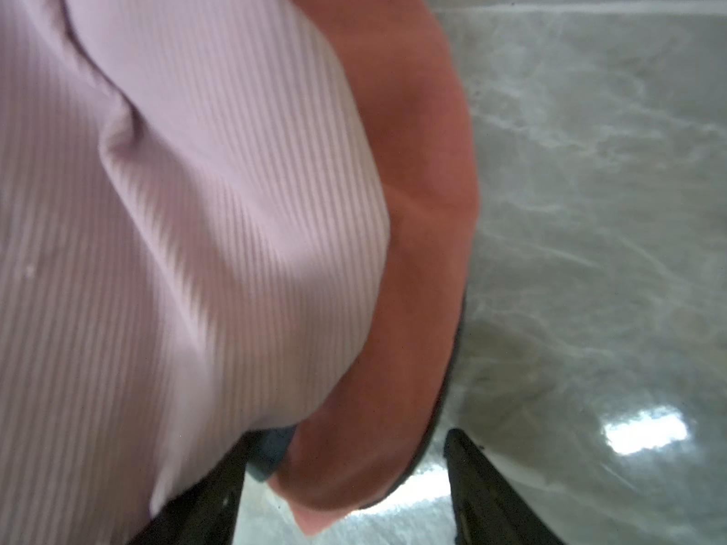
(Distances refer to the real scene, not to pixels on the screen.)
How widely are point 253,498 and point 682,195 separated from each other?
0.606 ft

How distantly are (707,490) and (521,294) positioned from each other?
61mm

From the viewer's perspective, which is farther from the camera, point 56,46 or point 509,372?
point 509,372

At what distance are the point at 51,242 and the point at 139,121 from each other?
0.029 meters

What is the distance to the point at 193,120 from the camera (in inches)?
2.30

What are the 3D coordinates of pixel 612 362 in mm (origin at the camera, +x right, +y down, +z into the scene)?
(69, 23, 91)

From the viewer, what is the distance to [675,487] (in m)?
0.087

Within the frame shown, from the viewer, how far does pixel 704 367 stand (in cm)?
8.4

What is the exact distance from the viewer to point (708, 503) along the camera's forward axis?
8.5cm

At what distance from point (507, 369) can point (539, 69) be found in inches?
3.36

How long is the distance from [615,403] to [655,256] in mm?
39

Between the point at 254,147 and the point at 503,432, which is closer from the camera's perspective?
the point at 254,147

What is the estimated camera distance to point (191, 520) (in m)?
0.062

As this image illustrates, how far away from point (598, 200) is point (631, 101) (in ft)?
0.083

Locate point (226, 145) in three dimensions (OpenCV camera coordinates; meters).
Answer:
(-0.027, -0.023, 0.059)

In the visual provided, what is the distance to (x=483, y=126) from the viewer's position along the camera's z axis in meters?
0.101

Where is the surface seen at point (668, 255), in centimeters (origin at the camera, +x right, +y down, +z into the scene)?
(7.9, -0.4, 8.6)

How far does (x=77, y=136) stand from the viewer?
6.0 centimetres

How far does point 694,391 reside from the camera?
8.5 cm

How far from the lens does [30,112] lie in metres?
0.056

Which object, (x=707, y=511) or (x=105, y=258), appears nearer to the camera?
(x=105, y=258)
